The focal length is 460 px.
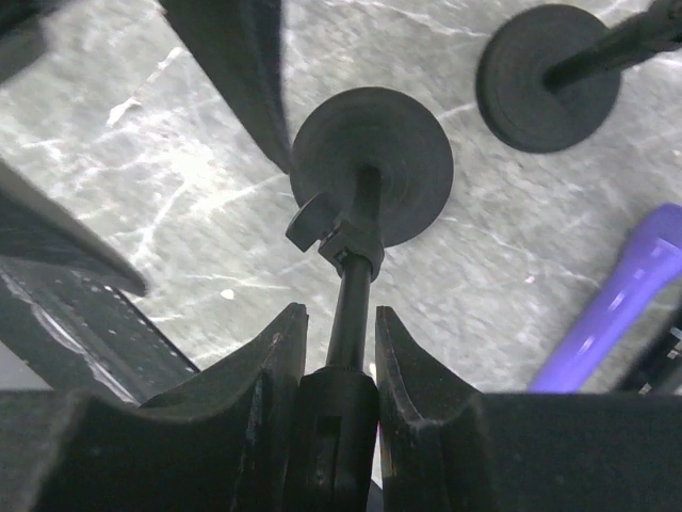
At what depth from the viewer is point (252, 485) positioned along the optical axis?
7.2cm

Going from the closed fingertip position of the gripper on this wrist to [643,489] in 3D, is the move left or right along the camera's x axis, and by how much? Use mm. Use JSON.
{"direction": "right", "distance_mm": 19}

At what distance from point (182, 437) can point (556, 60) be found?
0.380 meters

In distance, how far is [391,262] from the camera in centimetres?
39.9

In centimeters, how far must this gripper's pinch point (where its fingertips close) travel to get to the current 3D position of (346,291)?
2.7

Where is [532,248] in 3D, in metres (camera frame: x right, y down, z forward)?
(0.163, -0.007, 0.387)

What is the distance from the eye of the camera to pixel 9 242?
0.120 metres

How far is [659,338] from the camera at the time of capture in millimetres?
378

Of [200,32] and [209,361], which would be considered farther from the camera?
[209,361]

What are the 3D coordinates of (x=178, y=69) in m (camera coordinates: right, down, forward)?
(-0.132, -0.152, 0.380)

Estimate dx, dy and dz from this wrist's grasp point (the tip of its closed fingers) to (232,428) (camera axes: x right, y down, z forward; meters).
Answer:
(-0.014, 0.005, -0.087)

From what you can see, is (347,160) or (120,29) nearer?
(347,160)

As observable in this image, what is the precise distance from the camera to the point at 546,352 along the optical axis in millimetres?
405

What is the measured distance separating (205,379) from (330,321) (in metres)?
0.331

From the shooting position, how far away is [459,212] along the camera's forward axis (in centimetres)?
38.6

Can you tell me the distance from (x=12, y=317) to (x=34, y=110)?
18.8 centimetres

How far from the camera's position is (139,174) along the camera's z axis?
1.316 ft

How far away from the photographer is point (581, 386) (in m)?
0.408

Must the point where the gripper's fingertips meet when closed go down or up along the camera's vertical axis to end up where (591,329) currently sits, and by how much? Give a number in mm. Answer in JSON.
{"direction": "down", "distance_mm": 42}

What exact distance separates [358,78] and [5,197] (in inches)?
11.97

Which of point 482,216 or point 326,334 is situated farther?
point 326,334

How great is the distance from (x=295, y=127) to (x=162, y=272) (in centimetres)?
17.5

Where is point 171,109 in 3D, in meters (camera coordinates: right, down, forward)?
(-0.141, -0.122, 0.387)

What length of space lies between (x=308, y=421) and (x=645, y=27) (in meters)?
0.228

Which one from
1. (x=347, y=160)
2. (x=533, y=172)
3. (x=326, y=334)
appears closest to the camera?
(x=347, y=160)

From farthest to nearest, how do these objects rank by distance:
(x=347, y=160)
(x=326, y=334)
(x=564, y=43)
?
(x=326, y=334) > (x=564, y=43) > (x=347, y=160)

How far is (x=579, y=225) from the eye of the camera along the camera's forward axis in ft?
1.246
